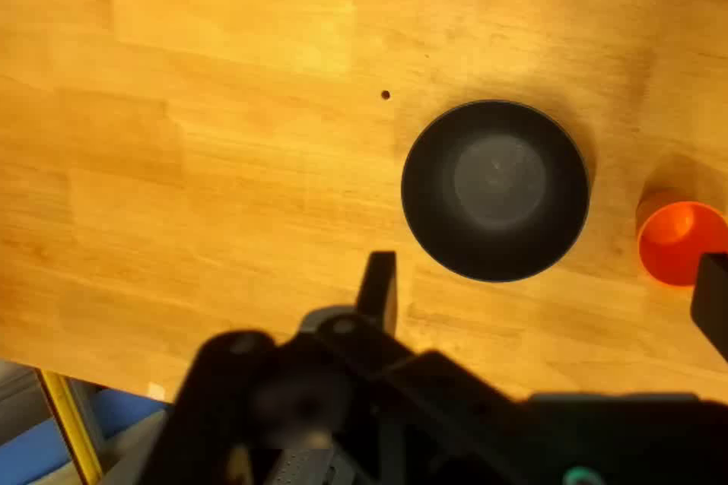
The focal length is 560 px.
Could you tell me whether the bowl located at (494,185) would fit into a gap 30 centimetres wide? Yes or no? Yes
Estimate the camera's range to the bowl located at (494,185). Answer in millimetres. 572 millimetres
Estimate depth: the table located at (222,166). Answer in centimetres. 63.0 centimetres
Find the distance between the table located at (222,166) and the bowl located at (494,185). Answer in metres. 0.308 metres
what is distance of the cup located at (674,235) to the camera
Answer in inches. 21.7 inches
